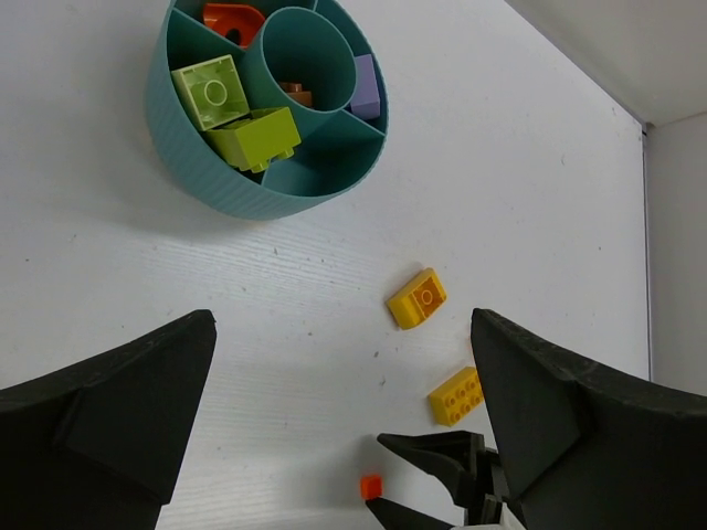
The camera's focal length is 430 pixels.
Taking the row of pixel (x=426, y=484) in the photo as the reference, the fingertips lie above it.
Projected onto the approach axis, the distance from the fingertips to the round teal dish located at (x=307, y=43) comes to 19.4 centimeters.
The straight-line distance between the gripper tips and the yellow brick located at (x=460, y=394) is 30.7 centimeters.
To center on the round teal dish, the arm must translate left.
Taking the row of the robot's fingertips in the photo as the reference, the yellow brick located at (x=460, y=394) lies below it.
